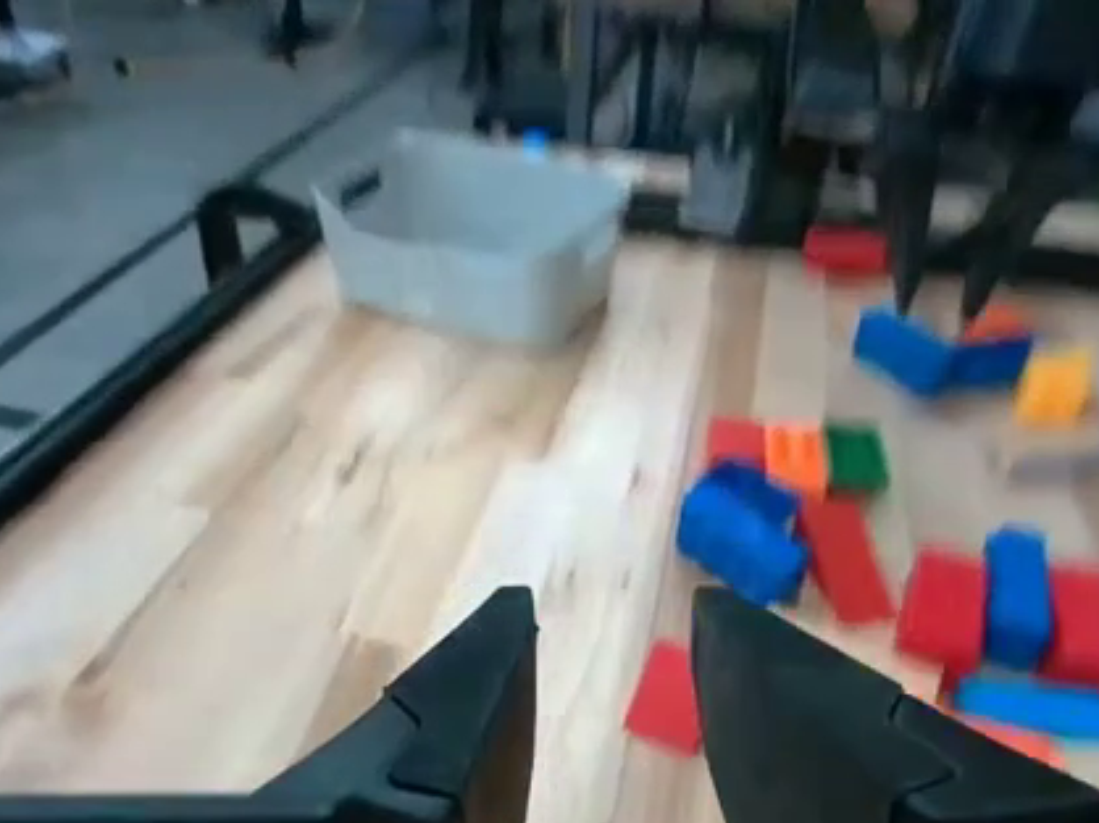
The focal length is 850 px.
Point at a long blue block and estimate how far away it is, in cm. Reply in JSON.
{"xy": [1063, 711], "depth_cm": 34.1}
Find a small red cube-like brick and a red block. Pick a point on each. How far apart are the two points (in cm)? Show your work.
Small red cube-like brick: pixel (1092, 658), depth ≈ 34.6 cm
Red block: pixel (939, 619), depth ≈ 36.0 cm
Gap across the image ≈ 5.8 cm
Depth gap = 36.0 - 34.6 = 1.4 cm
Distance = √(gap across the image² + depth gap²) = √(5.8² + 1.4²) = 6.0 cm
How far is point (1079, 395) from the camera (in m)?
0.509
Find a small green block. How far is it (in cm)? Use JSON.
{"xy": [858, 474], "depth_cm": 45.6}
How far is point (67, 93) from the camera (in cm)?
375.5
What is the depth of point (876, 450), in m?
0.472
